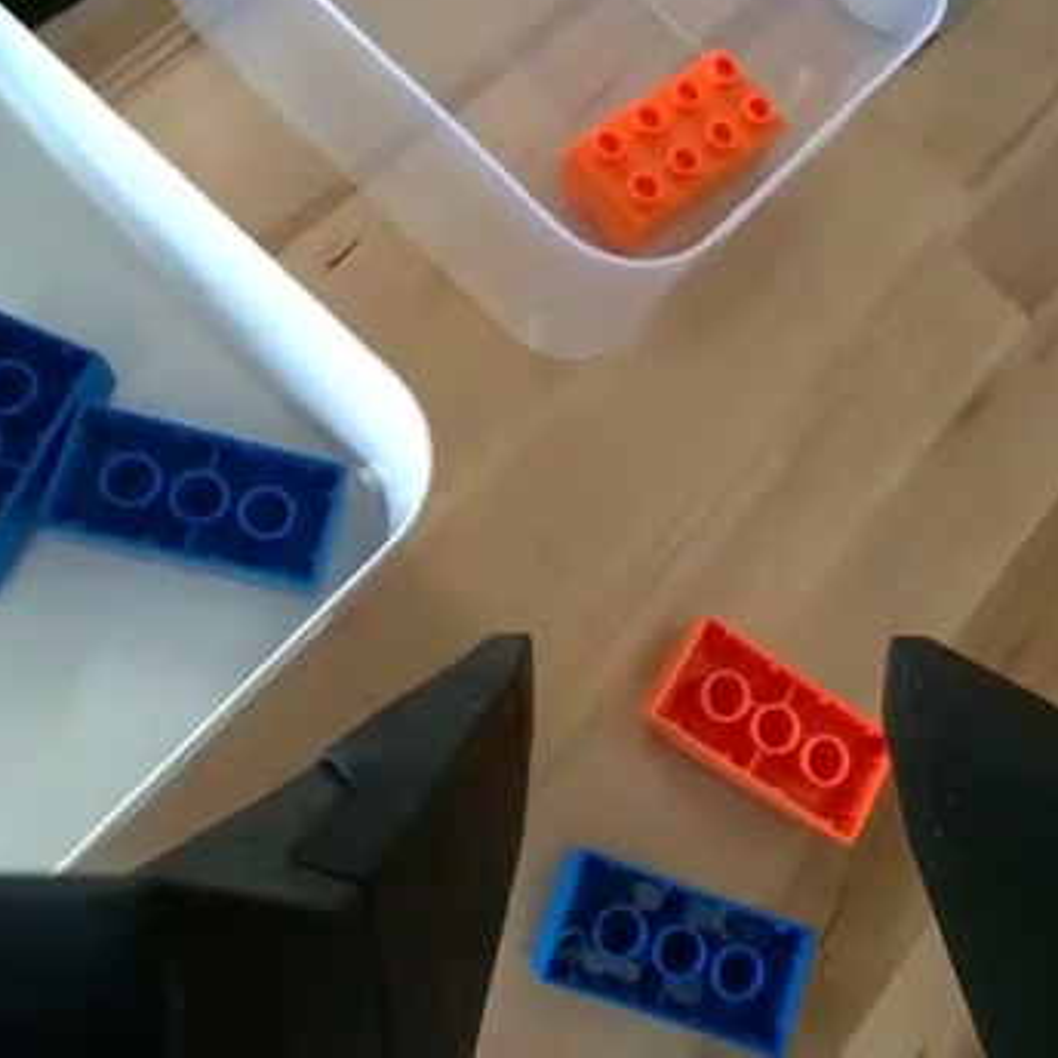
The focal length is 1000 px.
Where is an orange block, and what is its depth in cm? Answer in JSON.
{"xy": [693, 133], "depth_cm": 29.9}
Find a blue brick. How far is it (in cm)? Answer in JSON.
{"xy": [207, 499], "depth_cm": 24.4}
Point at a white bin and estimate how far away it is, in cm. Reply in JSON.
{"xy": [438, 59], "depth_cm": 30.8}
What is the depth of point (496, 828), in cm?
8.5
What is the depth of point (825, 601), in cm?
29.9
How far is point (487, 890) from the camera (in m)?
0.083
